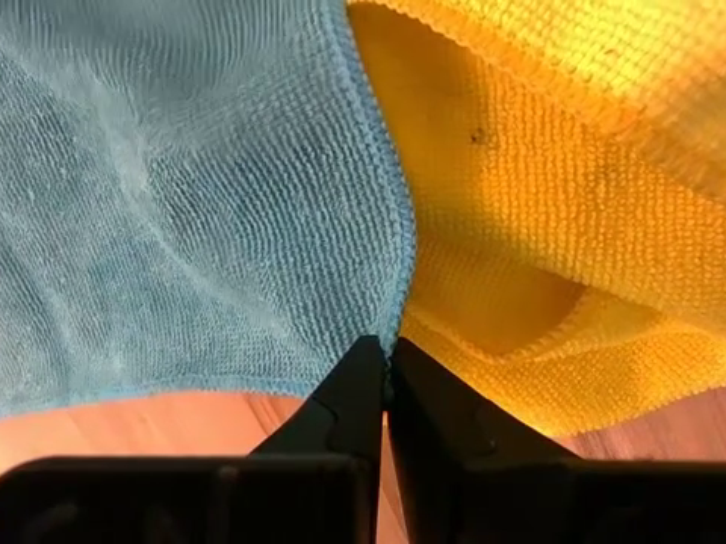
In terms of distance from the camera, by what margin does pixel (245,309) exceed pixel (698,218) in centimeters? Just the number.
4.4
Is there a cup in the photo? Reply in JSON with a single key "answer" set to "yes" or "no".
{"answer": "no"}
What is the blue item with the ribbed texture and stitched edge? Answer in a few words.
A blue cloth
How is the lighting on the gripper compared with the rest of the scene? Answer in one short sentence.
The gripper is very dark, almost a silhouette, while the rest of the scene is brighter.
